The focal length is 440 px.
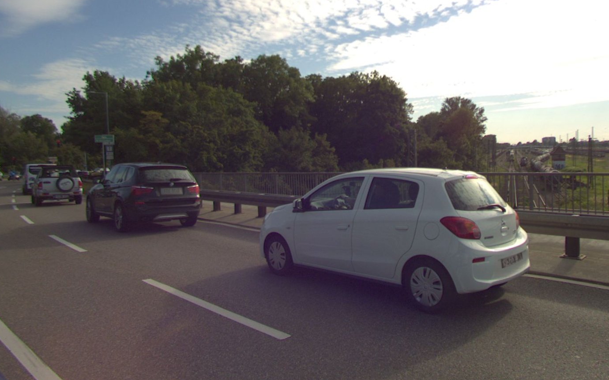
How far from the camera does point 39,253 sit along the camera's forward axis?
28.4 feet

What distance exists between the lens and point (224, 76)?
222ft

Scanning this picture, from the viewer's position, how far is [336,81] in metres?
68.8

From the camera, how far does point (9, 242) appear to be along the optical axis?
33.0 feet

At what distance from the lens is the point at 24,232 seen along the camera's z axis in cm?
1161

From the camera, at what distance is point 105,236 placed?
34.8ft

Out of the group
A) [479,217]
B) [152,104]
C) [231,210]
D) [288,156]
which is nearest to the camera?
[479,217]

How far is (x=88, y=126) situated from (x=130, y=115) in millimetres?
7978

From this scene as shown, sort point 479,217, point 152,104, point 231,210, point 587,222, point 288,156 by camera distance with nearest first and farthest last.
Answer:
point 479,217
point 587,222
point 231,210
point 152,104
point 288,156

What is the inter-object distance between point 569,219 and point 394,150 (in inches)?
2225

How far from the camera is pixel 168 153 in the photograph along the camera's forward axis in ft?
116

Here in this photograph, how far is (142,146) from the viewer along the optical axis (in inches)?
1592

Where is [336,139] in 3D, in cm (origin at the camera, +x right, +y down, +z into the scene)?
(479, -731, 6519)

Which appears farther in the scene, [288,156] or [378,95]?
[378,95]

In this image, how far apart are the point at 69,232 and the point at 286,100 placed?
49.0 meters

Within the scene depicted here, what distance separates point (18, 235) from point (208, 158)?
23.6 m

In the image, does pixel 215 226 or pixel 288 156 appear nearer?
pixel 215 226

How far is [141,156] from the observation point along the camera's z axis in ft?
122

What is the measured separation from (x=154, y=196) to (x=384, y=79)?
62258 mm

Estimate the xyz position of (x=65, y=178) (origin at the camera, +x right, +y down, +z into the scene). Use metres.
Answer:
(-10.04, -0.50, 19.58)

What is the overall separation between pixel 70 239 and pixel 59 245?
924 mm

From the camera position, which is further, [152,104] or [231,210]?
[152,104]

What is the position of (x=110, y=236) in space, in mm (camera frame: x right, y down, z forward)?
(-4337, 1007, 10420)
